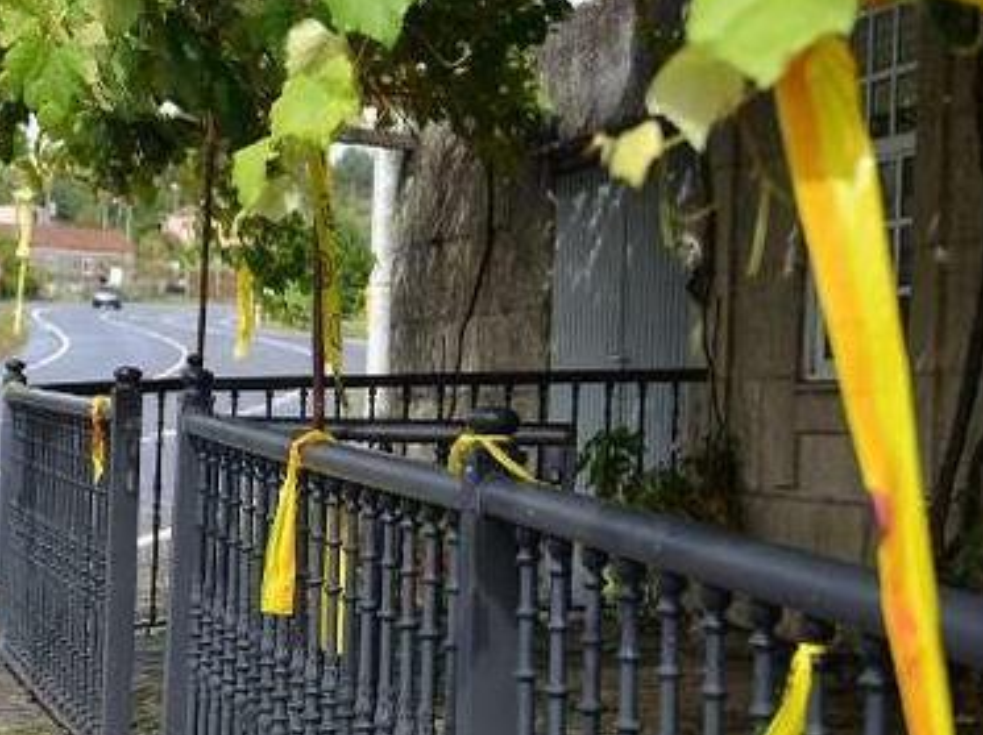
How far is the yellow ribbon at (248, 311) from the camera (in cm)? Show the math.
Edges: (244, 265), (242, 358)
True size ~ 34.5 cm
Size in pixels = sqrt((244 - 242)**2 + (358 - 265)**2) = 93 px
Focal length ~ 2070 px
Distance = focal length * true size / size in pixels = 2070 * 34.5 / 93 = 767.9 cm
